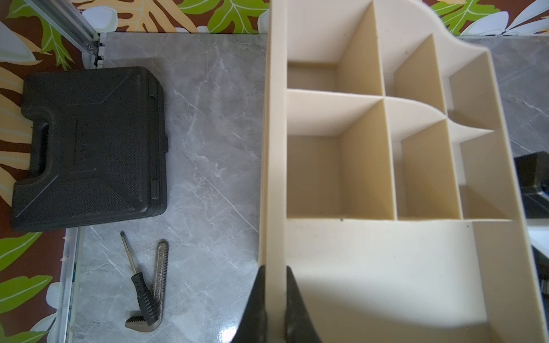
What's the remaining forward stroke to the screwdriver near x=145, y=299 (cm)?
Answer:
11.8cm
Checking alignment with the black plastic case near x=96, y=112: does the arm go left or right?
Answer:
left
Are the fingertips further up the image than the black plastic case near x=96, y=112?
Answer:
no
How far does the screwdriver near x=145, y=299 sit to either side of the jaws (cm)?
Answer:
19.5cm left
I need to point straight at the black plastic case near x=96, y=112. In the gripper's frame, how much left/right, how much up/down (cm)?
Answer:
27.3cm left; 2.8cm up
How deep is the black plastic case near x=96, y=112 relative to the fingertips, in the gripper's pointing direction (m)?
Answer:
0.241m
